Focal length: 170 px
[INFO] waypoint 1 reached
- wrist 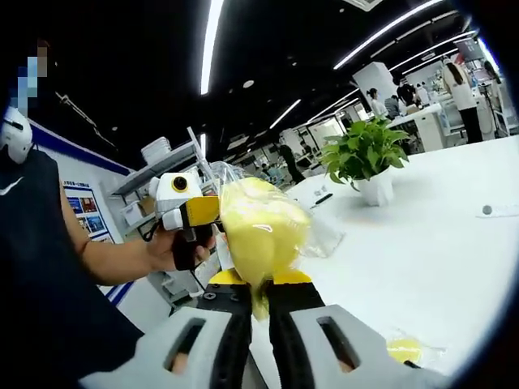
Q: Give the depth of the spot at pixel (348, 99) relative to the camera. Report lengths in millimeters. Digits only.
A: 4806
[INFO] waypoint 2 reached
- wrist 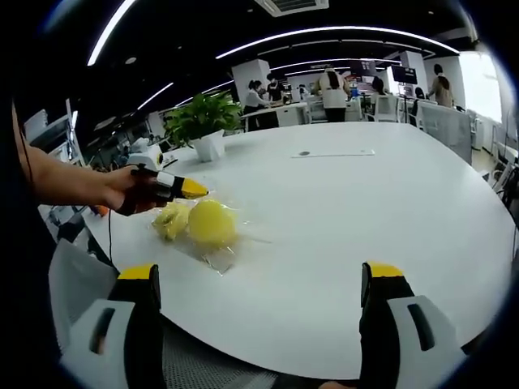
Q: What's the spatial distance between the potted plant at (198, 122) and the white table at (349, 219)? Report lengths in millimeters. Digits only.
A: 695
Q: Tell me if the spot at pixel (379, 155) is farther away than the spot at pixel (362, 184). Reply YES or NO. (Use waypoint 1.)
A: NO
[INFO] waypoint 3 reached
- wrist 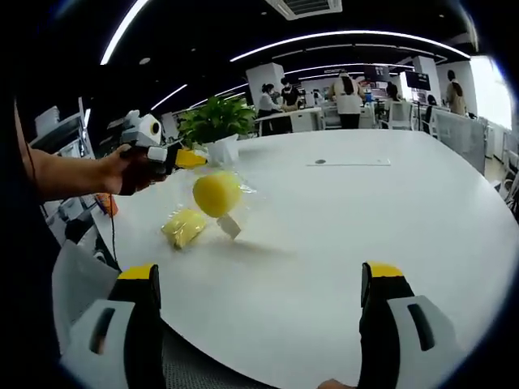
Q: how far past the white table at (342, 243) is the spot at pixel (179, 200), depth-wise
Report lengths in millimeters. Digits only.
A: 315
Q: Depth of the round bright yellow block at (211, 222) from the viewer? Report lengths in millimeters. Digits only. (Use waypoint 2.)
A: 277
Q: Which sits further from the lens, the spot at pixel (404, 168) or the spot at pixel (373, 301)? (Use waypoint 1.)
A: spot at pixel (404, 168)
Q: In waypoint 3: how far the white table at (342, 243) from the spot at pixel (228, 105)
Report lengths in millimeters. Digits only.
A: 695
